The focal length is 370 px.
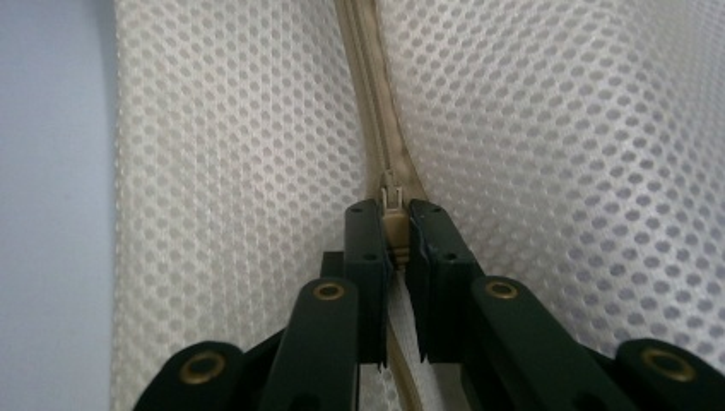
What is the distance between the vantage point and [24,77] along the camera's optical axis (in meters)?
0.117

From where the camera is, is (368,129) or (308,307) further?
(368,129)

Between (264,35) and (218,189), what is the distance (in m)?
0.045

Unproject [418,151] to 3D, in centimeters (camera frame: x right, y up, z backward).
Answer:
(1.5, 1.5, -9.9)

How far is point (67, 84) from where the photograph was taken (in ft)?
0.391

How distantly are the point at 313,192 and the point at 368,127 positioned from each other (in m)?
0.023

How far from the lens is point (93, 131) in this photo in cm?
11.6

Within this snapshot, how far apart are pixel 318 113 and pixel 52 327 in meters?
0.091

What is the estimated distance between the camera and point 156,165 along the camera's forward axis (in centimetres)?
11.0

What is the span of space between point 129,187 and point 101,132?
0.078 feet

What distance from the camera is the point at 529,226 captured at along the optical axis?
8.7 cm

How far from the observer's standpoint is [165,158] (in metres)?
0.111

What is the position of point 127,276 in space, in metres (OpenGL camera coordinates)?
(-0.065, -0.019, -0.103)

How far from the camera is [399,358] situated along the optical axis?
90mm

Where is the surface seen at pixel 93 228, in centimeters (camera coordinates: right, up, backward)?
(-7.8, -0.6, -10.7)

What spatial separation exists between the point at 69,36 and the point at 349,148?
10.7cm

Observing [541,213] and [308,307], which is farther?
[541,213]

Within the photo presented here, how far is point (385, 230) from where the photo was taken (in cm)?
8.9

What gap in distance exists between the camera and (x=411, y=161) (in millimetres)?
101

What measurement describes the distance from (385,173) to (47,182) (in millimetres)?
100
